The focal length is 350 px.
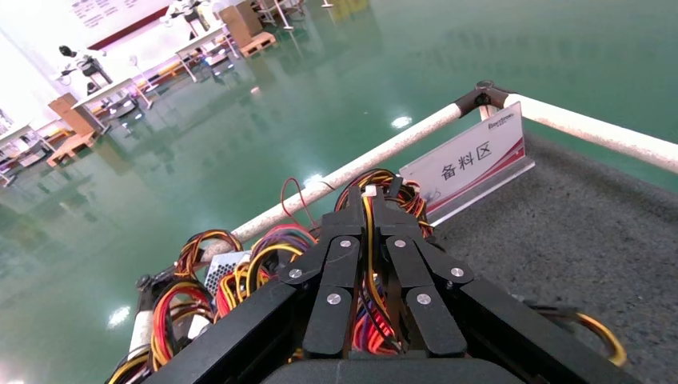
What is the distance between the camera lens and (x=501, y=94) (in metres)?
0.558

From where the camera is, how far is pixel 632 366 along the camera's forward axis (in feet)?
0.991

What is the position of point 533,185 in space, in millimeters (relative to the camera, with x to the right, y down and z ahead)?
(275, -15, 497)

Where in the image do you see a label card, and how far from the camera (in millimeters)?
(472, 164), 504 millimeters

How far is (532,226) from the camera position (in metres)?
0.448

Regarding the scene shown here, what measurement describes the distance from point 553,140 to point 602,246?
22.2 cm

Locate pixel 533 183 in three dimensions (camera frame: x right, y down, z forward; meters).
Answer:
(0.276, -0.018, 0.498)

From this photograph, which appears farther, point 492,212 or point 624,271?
point 492,212

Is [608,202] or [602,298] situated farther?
[608,202]

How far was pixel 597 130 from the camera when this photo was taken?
0.422 meters

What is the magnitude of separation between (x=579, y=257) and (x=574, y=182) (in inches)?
5.01

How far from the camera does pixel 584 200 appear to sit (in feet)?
1.466

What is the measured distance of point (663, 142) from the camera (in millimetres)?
369

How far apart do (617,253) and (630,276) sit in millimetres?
31

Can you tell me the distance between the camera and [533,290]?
38.4 centimetres

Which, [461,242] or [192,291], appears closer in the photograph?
[192,291]

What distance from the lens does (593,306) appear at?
350 mm

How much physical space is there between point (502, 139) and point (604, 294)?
0.772ft
